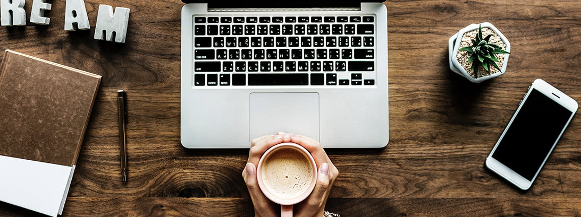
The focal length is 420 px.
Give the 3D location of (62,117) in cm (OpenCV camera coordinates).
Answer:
(-47, 2, 86)

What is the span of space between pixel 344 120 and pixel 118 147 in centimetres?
48

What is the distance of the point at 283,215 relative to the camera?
2.50ft

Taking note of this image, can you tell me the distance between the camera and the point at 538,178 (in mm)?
889

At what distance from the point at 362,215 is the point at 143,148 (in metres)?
0.48

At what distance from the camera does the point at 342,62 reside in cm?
85

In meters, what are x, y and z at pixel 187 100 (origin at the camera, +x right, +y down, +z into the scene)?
(-0.21, -0.02, 0.84)

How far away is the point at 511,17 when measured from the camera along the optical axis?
90cm

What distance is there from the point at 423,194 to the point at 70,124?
0.76m

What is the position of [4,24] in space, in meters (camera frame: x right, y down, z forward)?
(-0.60, -0.18, 0.87)

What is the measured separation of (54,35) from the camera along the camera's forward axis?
884 mm

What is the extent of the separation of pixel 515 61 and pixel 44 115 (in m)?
0.99

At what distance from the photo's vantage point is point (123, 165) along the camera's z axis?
87 centimetres

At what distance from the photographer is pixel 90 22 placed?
2.91ft

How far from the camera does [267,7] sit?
0.86 metres

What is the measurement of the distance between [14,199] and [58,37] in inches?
13.9

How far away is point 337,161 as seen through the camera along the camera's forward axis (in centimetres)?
88

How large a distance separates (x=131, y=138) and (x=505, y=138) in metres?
0.78
